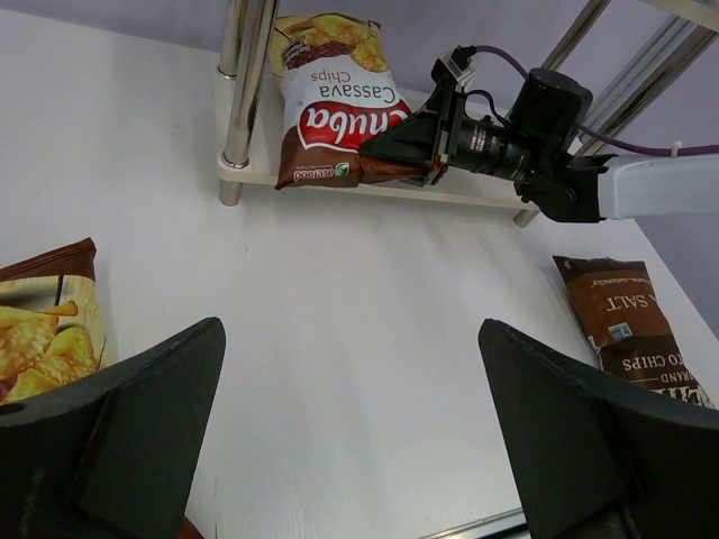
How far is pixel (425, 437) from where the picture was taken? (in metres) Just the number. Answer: 0.45
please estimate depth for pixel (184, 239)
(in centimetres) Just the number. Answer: 48
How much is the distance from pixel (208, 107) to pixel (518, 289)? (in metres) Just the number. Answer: 0.51
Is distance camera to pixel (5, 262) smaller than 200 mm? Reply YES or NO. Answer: NO
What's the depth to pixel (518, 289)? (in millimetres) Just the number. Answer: 627
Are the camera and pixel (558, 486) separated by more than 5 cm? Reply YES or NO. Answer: YES
